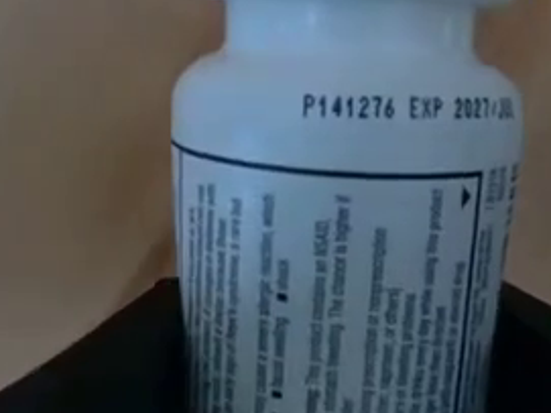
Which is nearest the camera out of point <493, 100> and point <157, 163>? Point <493, 100>
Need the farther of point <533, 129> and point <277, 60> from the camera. Point <533, 129>
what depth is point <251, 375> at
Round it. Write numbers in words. Three inches
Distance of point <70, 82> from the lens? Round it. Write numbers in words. Five inches
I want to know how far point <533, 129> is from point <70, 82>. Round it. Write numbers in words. Four inches
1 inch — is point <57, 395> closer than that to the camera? No
